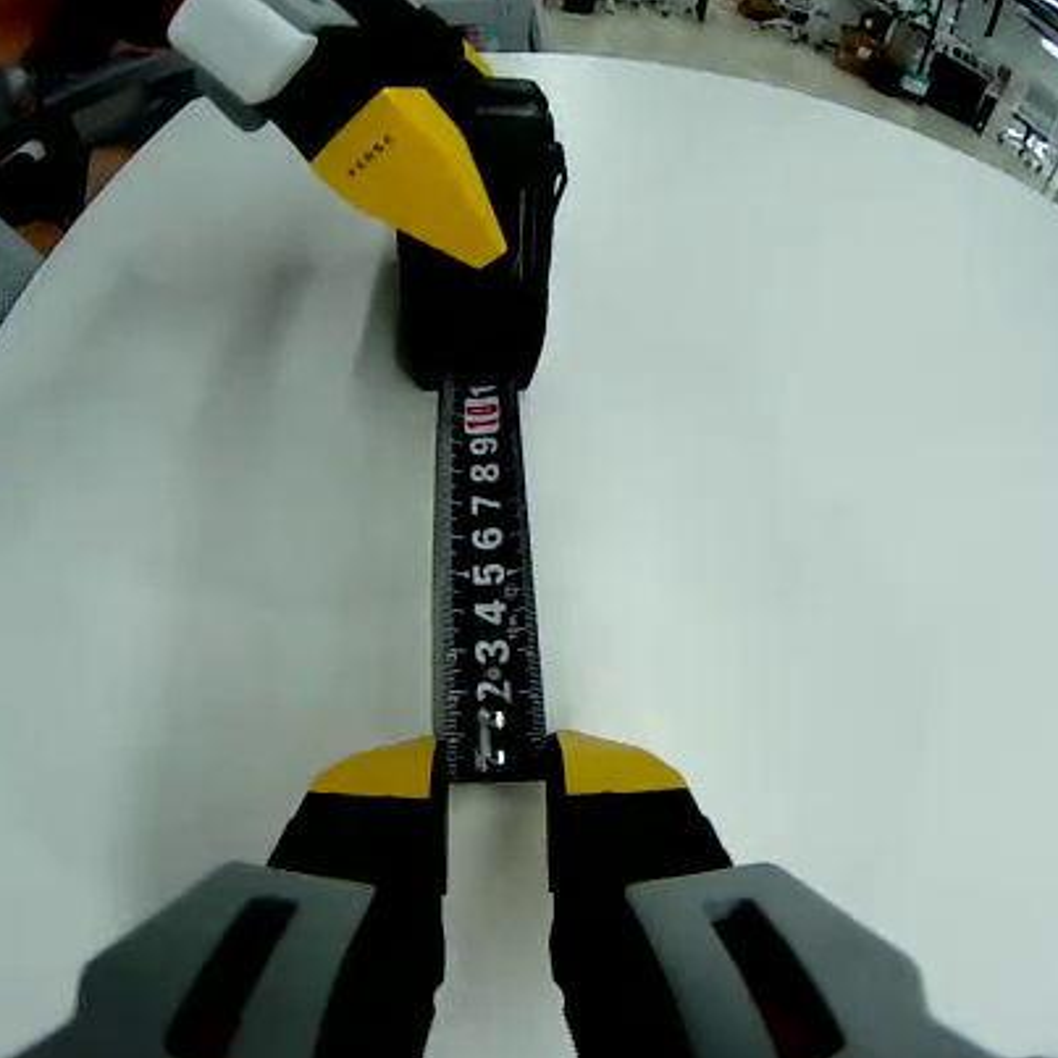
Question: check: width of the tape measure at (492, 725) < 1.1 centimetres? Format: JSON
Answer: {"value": false}

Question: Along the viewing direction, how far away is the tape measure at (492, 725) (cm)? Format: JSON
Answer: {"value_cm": 11.4}

